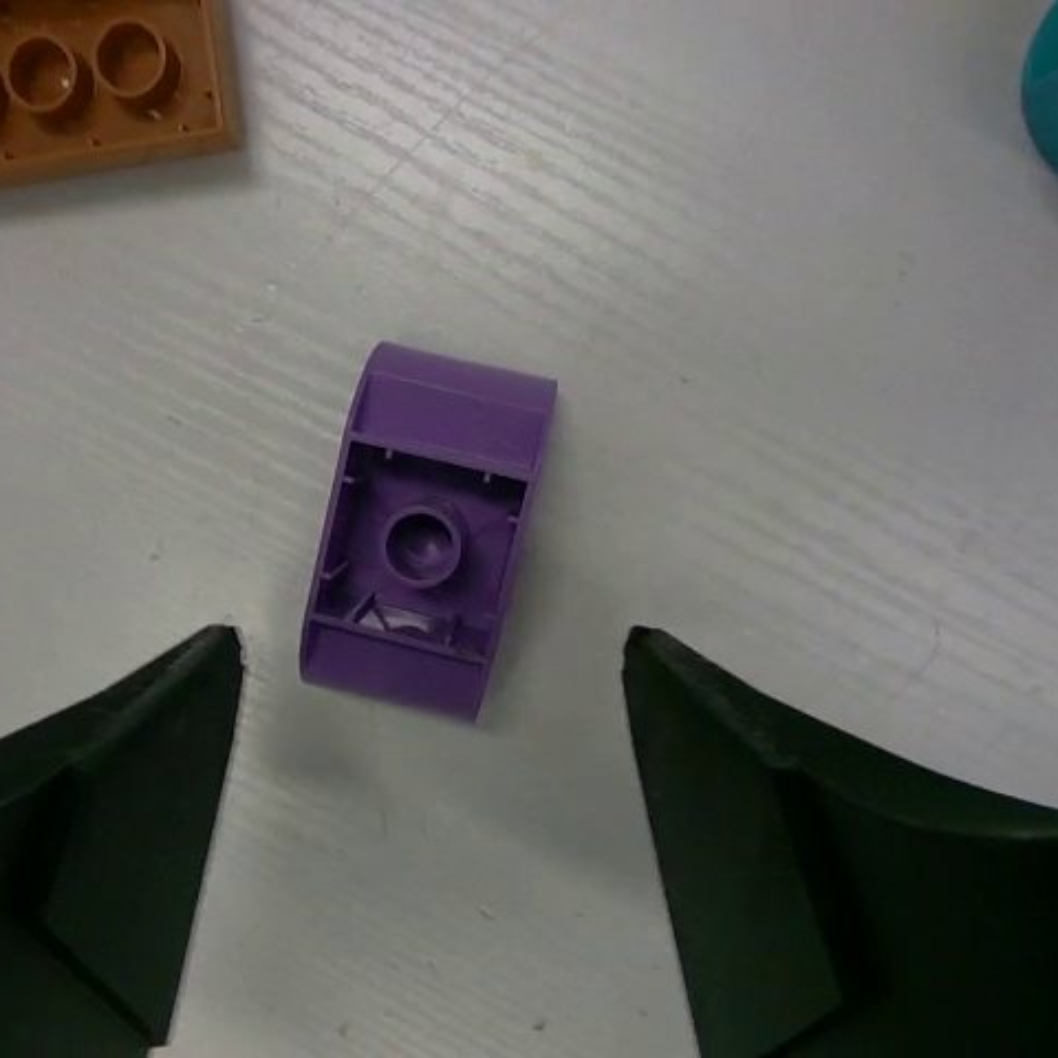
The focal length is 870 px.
What would a ruler say the small purple plastic brick is, lengthwise (millimetres)? A rough figure will do. Leave out the unit.
57
Let's figure out how wide the small purple plastic brick is. [millimetres] A rough figure will do. Leave out the unit.
31
I'd like the distance from the camera to the small purple plastic brick. [millimetres] A rough figure will do. Leave out the unit.
138
